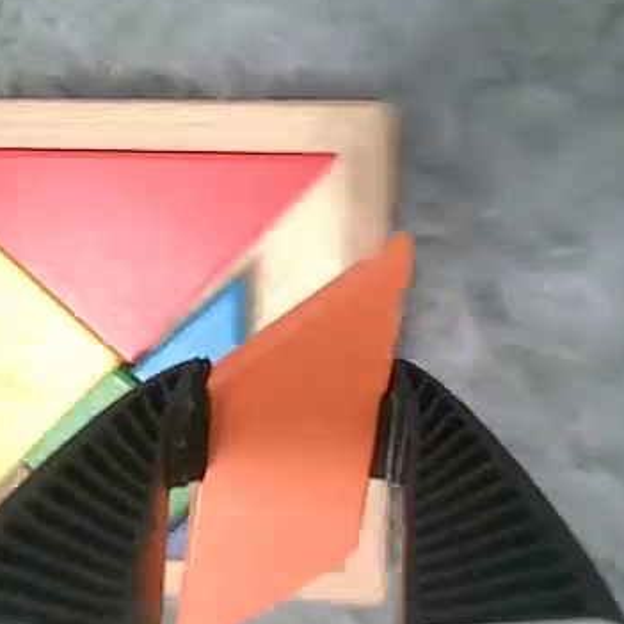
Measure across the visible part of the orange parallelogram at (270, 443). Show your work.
Real size ≈ 2.6 cm
Endpoints: (208, 433), (371, 461)
Size in pixels = √((371 - 208)² + (461 - 433)²) = 165 px
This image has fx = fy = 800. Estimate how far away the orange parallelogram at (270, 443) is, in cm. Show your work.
Depth = focal length · real size / size in pixels = 800 · 2.6 / 165 = 12.6 cm
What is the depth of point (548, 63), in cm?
17.1
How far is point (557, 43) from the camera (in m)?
0.170
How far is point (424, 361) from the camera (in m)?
0.192
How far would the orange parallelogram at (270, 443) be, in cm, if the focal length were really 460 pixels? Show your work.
Depth = focal length · real size / size in pixels = 460 · 2.6 / 165 = 7.2 cm
